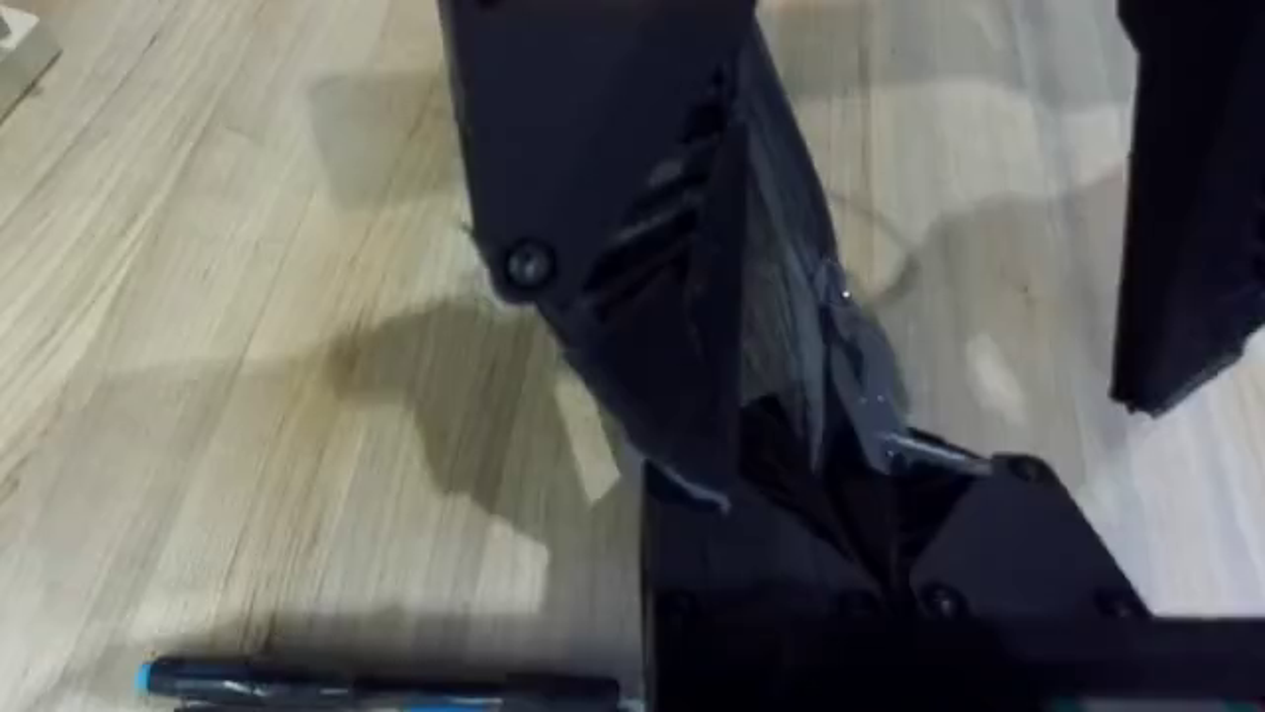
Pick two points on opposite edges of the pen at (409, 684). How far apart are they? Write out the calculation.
Real size ≈ 12.8 cm
Endpoints: (137, 684), (619, 684)
Size in pixels = 619 − 137 = 482 px
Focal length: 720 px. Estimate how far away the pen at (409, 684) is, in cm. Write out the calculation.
Depth = focal length × real size / size in pixels = 720 × 12.8 / 482 = 19.1 cm
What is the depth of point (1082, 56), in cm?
41.0
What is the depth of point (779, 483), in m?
0.14
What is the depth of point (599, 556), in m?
0.24
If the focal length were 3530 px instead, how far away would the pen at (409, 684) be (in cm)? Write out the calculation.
Depth = focal length × real size / size in pixels = 3530 × 12.8 / 482 = 93.7 cm
